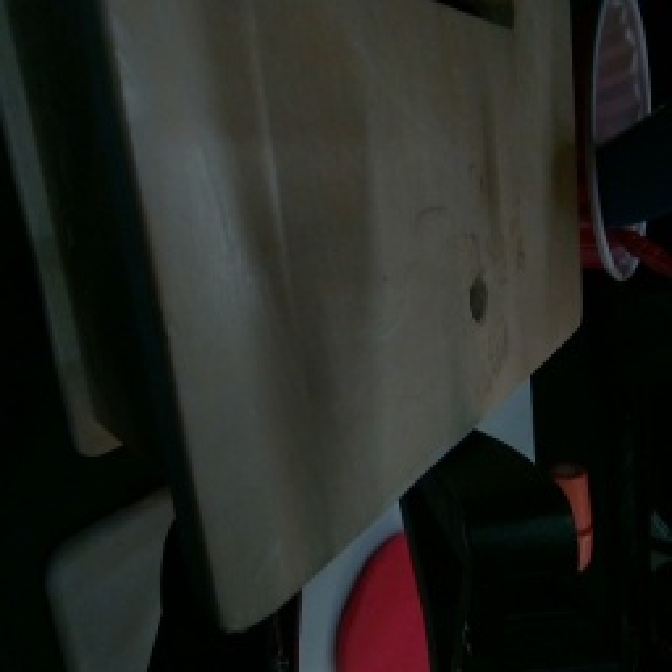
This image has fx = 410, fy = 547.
Q1. Which sits in front relative to the camera, the spot at pixel column 465, row 389 or the spot at pixel column 347, row 98? Answer in a sentence.
A1. From the camera's viewpoint, the closer of the spot at pixel column 465, row 389 and the spot at pixel column 347, row 98 is the spot at pixel column 347, row 98.

Q2. Is distance camera to the spot at pixel column 221, row 245 smaller than 2 centimeters? Yes or no?
A2. No.

Q3. Work out which of the spot at pixel column 221, row 326 and the spot at pixel column 129, row 620 is closer to the camera. Answer in a sentence.
A3. From the camera's viewpoint, the closer of the spot at pixel column 221, row 326 and the spot at pixel column 129, row 620 is the spot at pixel column 221, row 326.

Q4. If you measured straight from the spot at pixel column 221, row 326 to the spot at pixel column 347, row 271 with a ruler, what would you get? Answer in a sentence.
A4. Measured point to point, the spot at pixel column 221, row 326 and the spot at pixel column 347, row 271 are 2.3 centimeters apart.

